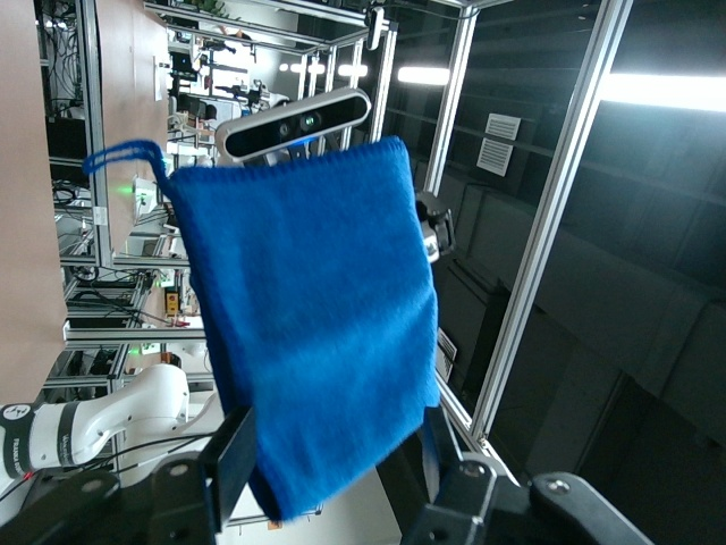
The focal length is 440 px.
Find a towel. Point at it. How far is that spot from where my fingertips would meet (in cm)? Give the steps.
Where the fingertips would meet: pixel (338, 443), depth ≈ 16.4 cm
Towel: pixel (311, 271), depth ≈ 15.8 cm
Forward = object depth − fingertip depth = 15.8 − 16.4 = -0.6 cm
Right of the fingertips ≈ -0.9 cm
Down from the fingertips ≈ -6.4 cm
Straight-line distance = √(forward² + right² + down²) = √((-0.6)² + (-0.9)² + (-6.4)²) = 6.5 cm
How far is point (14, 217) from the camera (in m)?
1.000
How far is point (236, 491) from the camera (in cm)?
13.2
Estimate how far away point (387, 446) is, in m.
0.176
